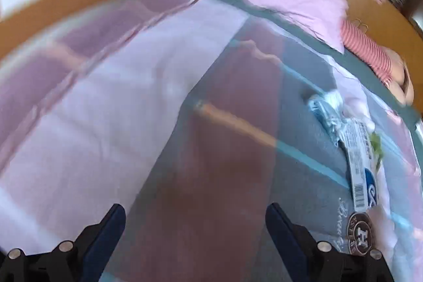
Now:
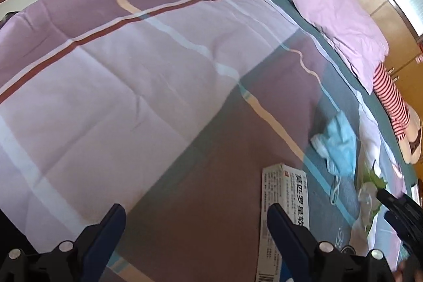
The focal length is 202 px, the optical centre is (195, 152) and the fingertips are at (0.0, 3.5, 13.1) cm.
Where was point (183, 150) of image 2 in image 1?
[147, 176]
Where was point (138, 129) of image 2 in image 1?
[106, 167]
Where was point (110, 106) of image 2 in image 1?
[79, 155]
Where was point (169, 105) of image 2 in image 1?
[128, 138]
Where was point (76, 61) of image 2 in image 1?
[44, 124]
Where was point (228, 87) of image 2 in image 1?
[179, 103]
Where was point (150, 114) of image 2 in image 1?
[113, 151]
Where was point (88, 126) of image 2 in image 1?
[65, 177]
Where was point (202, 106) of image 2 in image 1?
[157, 129]
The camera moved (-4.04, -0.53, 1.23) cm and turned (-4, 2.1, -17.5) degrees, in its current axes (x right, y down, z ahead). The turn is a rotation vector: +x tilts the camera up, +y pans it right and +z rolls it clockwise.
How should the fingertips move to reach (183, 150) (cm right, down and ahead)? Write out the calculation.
Match in image 1: (147, 176)
Lens distortion: small
Without the rotation = (147, 176) rotated by (4, -2.1, 17.5) degrees = (136, 145)
Parallax in x = 136 − 183 = -47 px
Pixels from centre = 136 − 195 = -59 px
Depth = (focal length × move right − pixels from centre × move ahead) / parallax = (202 × (-4.04) − (-59) × 1.23) / (-47) = (-816.08 − (-72.57)) / (-47) = -743.51 / (-47) = 15.8 cm
Right of the camera = (x − centre x) × depth / focal length = (183 − 195) × 15.8 / 202 = -0.9 cm
Down from the camera = (y − centre y) × depth / focal length = (150 − 152) × 15.8 / 202 = -0.2 cm
Offset = (right, down, depth) − fingertips = (-0.9, -0.2, 15.8) − (0.0, 3.5, 13.1) = (-0.9, -3.7, 2.7) cm
Between the fingers? no
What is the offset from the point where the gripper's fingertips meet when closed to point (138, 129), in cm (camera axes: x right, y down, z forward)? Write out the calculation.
Match in image 1: (106, 167)
Lens distortion: too large to triangulate
Estimated depth ≈ 15.2 cm
Right of the camera = (x − centre x) × depth / focal length = (138 − 195) × 15.2 / 202 = -4.3 cm
Down from the camera = (y − centre y) × depth / focal length = (129 − 152) × 15.2 / 202 = -1.7 cm
Offset = (right, down, depth) − fingertips = (-4.3, -1.7, 15.2) − (0.0, 3.5, 13.1) = (-4.3, -5.2, 2.1) cm
Between the fingers? no
